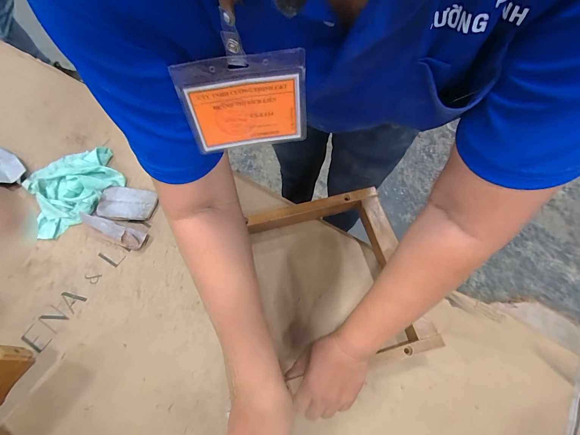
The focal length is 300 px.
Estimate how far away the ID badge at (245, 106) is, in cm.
25.0
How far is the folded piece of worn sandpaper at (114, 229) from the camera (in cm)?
53.3
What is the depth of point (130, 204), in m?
0.56
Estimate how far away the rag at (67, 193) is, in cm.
56.6
